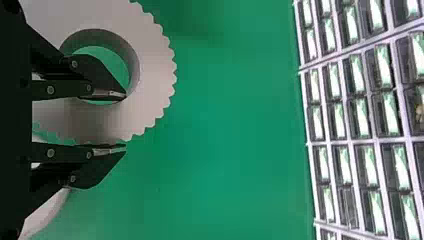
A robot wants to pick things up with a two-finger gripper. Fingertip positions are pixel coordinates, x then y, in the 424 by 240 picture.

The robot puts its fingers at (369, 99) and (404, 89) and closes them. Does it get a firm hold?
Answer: Yes

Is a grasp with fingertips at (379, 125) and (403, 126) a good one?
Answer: Yes

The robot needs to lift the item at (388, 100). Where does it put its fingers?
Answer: [[372, 112], [408, 104]]

